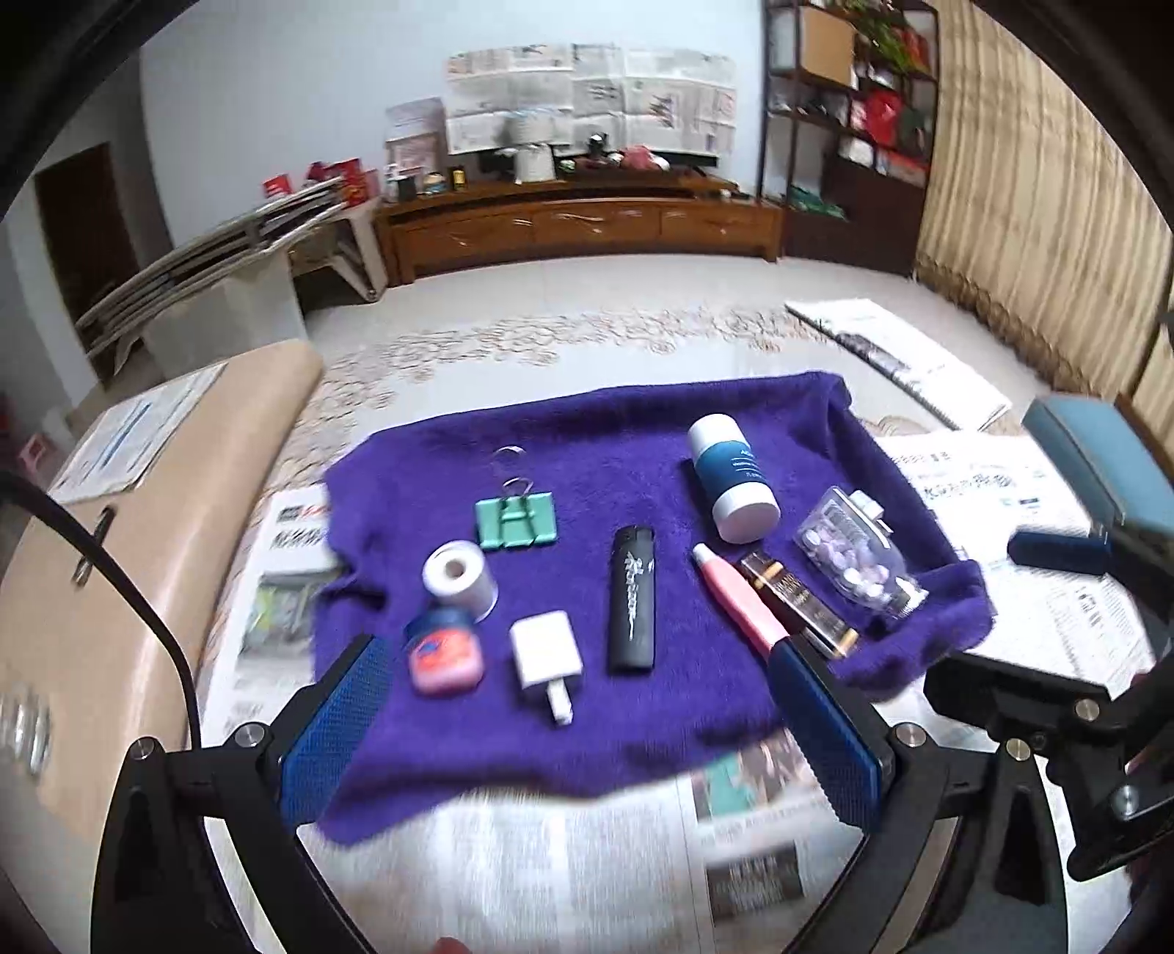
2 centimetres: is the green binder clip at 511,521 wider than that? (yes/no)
yes

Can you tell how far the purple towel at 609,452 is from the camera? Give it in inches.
Close to 11.7 inches.

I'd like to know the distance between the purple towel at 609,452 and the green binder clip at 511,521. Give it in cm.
Best guess: 8.8 centimetres.

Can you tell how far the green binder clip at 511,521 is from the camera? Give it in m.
Estimated at 0.246 metres.

